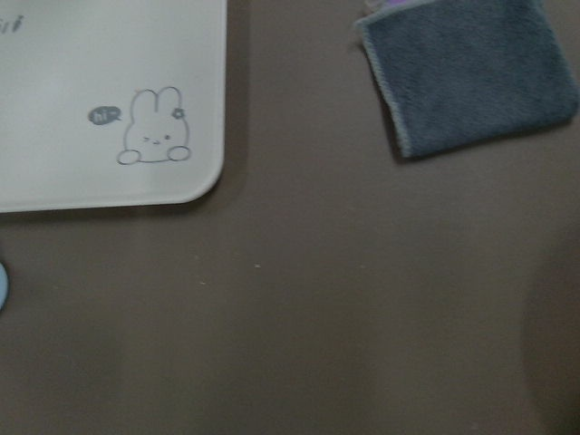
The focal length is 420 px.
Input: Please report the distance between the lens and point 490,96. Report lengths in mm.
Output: I'd estimate 287 mm.
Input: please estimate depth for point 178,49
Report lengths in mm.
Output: 327 mm, roughly.
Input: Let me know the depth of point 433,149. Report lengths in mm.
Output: Somewhere near 288 mm.
